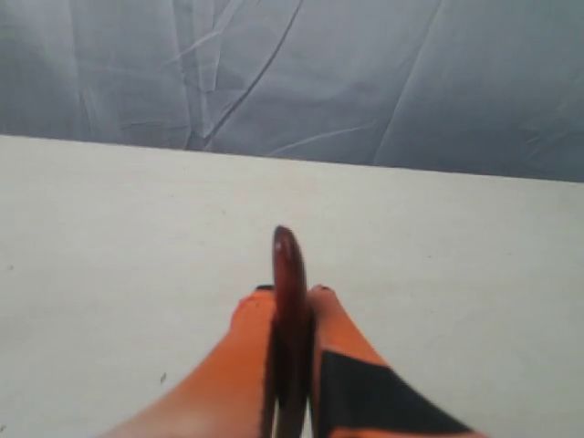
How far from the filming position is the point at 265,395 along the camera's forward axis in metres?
0.070

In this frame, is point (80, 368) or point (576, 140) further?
point (576, 140)

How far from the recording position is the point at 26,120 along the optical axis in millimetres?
536

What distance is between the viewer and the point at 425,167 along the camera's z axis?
26.85 inches

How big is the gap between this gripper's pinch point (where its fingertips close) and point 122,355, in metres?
0.203

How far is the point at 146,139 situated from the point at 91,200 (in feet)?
0.739

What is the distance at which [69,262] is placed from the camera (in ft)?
1.048

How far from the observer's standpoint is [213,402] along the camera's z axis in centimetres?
6.6

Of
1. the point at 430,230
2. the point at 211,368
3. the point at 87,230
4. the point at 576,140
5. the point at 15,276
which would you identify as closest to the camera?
the point at 211,368

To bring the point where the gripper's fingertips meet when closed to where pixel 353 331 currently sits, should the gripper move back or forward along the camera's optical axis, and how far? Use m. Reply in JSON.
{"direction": "back", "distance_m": 0.027}

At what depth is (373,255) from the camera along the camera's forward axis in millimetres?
403

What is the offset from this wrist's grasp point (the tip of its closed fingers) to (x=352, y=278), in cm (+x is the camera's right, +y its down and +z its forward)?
(5.0, 3.5, 25.5)

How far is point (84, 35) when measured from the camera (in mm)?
484

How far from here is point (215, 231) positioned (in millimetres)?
377

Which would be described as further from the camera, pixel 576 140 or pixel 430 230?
pixel 576 140

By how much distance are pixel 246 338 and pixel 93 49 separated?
1.625ft

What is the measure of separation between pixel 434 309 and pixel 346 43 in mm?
323

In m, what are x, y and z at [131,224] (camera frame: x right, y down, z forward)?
(-0.126, 0.021, 0.359)

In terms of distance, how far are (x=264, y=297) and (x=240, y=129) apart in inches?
19.73

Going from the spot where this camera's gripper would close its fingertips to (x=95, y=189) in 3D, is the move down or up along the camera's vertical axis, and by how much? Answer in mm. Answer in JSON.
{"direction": "up", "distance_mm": 39}

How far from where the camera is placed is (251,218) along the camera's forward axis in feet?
1.308

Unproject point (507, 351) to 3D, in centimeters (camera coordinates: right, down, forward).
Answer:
(17.1, 12.1, 35.7)

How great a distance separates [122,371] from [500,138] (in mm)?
600

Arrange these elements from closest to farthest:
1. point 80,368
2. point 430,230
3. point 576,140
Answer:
point 80,368, point 430,230, point 576,140

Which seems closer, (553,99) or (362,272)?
(362,272)

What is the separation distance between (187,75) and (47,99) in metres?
0.161

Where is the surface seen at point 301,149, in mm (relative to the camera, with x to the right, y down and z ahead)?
(15, -69, 629)
